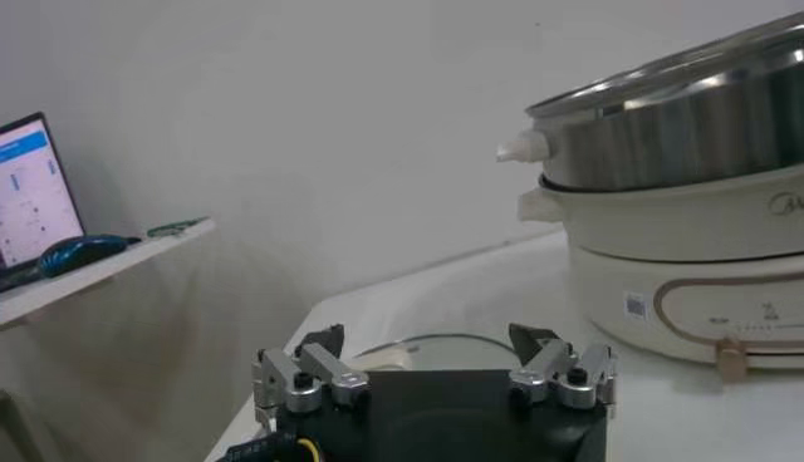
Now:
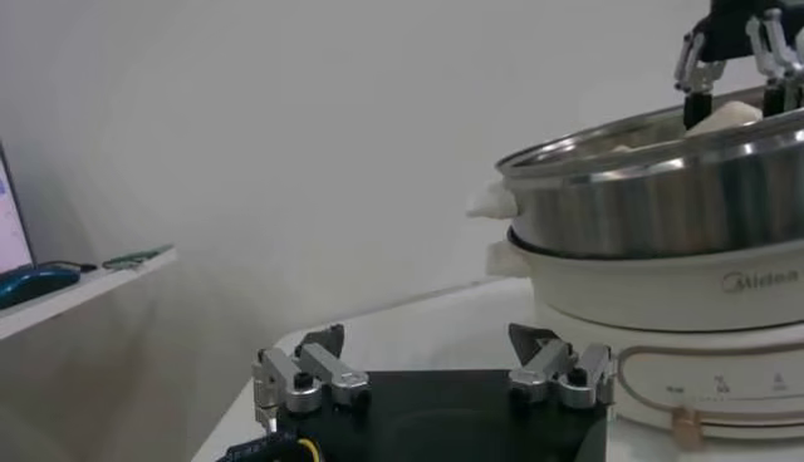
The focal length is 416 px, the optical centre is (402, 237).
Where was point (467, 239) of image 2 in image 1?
[498, 198]
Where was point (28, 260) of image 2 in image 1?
[79, 233]
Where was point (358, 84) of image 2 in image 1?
[382, 46]
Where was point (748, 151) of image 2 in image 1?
[798, 58]
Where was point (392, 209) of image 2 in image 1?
[420, 171]
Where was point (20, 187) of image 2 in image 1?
[68, 167]
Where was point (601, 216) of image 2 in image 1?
[636, 145]
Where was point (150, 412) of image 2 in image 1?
[198, 377]
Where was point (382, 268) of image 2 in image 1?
[412, 231]
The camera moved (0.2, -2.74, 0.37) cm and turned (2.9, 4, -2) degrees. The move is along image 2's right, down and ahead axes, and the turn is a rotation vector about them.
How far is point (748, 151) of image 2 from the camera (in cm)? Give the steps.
Match in image 1: (798, 58)
Lens distortion: small
Without the rotation = (798, 58) rotated by (-2.9, -4, 2) degrees = (745, 104)
Parallax in y = 104 - 151 = -47 px
Pixels from centre = 104 - 237 = -133 px
Depth = (focal length × move down - pixels from centre × move ahead) / parallax = (416 × (-2.74) - (-133) × 0.37) / (-47) = (-1139.84 - (-49.21)) / (-47) = -1090.63 / (-47) = 23.2 cm
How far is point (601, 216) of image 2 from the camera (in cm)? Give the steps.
Match in image 1: (636, 145)
Lens distortion: small
Without the rotation = (636, 145) rotated by (-2.9, -4, 2) degrees = (600, 177)
Parallax in y = 177 - 216 = -39 px
Pixels from centre = 177 - 237 = -60 px
Depth = (focal length × move down - pixels from centre × move ahead) / parallax = (416 × (-2.74) - (-60) × 0.37) / (-39) = (-1139.84 - (-22.2)) / (-39) = -1117.64 / (-39) = 28.7 cm
